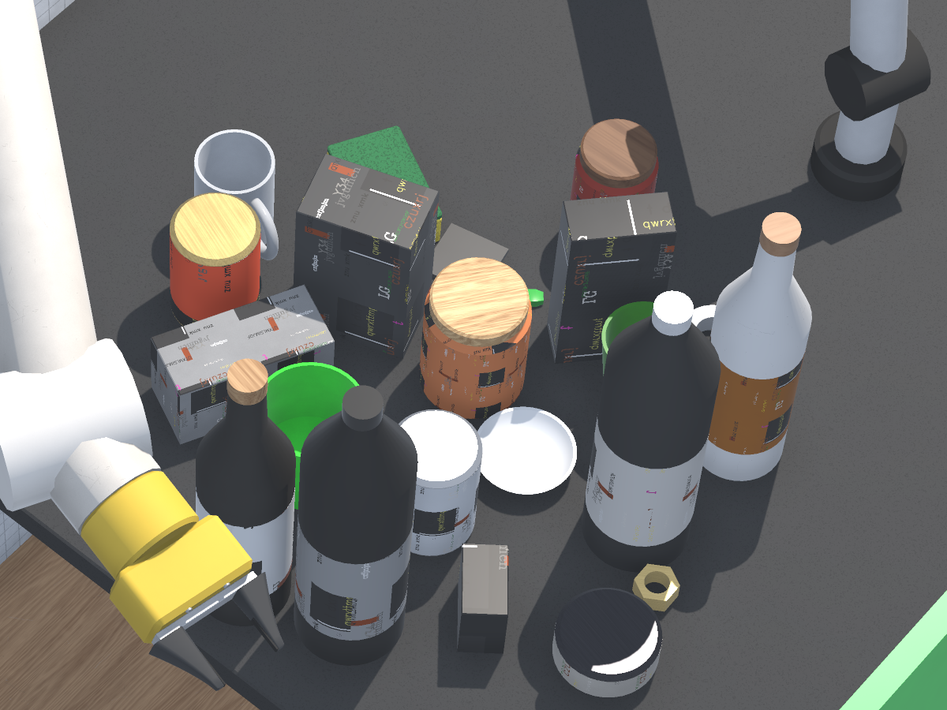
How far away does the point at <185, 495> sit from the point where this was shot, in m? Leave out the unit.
3.22
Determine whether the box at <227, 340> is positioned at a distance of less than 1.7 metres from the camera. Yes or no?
No.
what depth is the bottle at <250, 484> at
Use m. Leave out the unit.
2.99
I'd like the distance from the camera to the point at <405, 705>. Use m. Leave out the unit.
3.12
